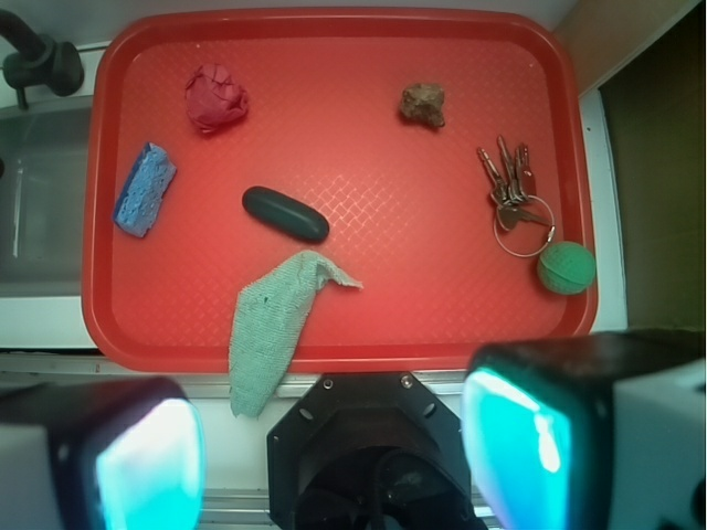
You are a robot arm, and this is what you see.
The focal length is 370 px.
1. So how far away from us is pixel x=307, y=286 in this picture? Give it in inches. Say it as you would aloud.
Ten inches
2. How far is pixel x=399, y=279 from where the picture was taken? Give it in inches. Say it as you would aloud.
Eleven inches
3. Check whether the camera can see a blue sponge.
Yes
